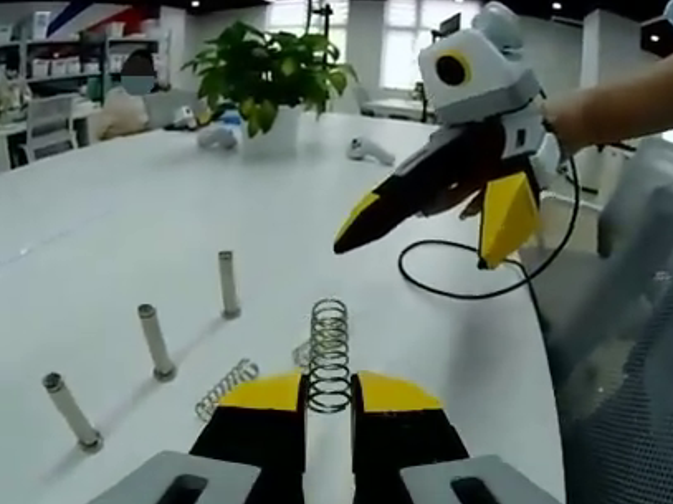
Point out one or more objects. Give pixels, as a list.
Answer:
- held spring [329,357]

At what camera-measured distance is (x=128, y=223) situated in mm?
421

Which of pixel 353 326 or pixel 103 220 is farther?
pixel 103 220

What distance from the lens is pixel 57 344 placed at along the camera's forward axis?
8.23 inches

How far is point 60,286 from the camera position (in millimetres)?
275

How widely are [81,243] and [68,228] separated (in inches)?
2.66

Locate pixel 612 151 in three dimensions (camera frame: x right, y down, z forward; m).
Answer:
(2.886, -0.948, 2.675)

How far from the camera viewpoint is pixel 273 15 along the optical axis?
5.166 meters

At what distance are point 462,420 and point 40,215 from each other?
61.9cm

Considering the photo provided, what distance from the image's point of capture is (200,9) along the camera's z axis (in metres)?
5.347

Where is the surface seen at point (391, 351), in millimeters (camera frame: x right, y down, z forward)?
(41, 76, 257)

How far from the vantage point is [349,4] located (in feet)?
15.658

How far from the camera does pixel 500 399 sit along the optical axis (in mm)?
211

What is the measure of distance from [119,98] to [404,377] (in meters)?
2.127

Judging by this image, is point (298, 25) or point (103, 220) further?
point (298, 25)

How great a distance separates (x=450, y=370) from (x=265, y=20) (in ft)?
22.032

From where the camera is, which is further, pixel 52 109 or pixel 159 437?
pixel 52 109

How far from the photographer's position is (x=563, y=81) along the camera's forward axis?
12.792 feet
